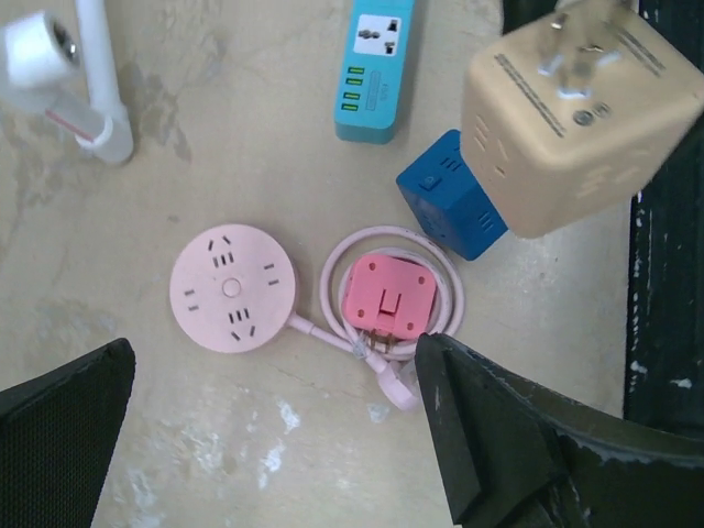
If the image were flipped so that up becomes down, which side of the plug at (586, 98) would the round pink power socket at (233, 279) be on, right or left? Left
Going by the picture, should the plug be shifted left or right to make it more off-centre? Right
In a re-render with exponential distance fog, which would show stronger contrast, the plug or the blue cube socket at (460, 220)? The plug
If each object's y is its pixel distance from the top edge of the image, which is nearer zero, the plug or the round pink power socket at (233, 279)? The plug
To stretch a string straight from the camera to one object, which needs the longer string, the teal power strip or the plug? The teal power strip
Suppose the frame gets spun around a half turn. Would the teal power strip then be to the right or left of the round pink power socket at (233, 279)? Left
